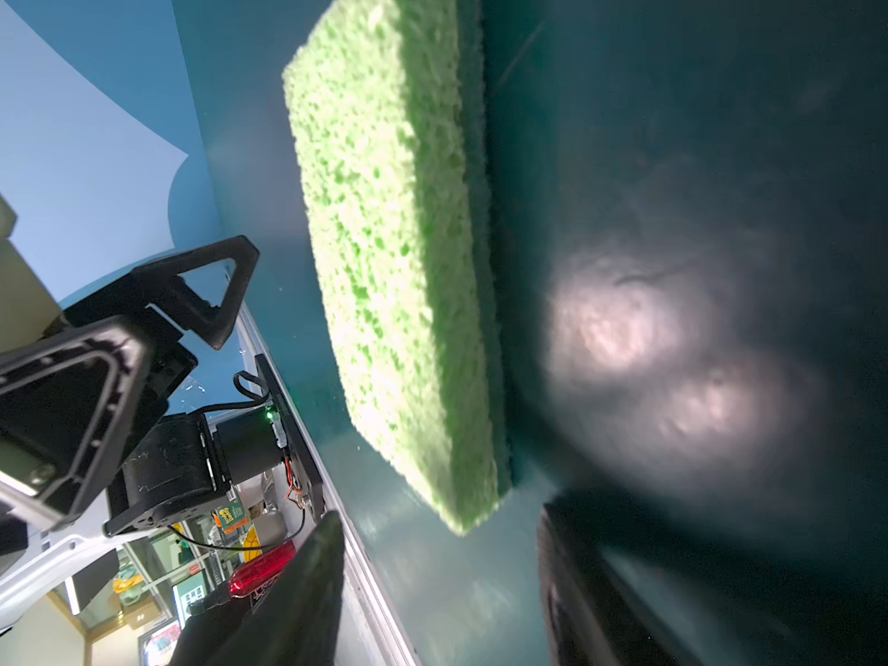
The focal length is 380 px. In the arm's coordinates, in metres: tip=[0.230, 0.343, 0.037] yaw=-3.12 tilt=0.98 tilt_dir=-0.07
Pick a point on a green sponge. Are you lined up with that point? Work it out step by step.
Green sponge: pixel (382, 80)
Going straight down, the gripper lands at: (444, 519)
Offset right in the image ≈ -0.019 m
Offset up in the image ≈ 0.094 m
Image right, in the arm's axes = (cos(yaw), sin(yaw)) = (cos(-3.12), sin(-3.12)) = (-1.000, -0.022)
Image up, in the arm's axes = (-sin(yaw), cos(yaw)) = (0.022, -1.000)
Move = offset right · image right + offset up · image up = -0.019 · (-1.000, -0.022) + 0.094 · (0.022, -1.000) = (0.021, -0.094) m
Target = tip + move = (0.230, 0.343) + (0.021, -0.094) = (0.251, 0.249) m
Length of the move = √(0.021² + (-0.094)²) = 0.096 m
Lined up (within 0.02 m)? 0.096 ≥ 0.02, so no
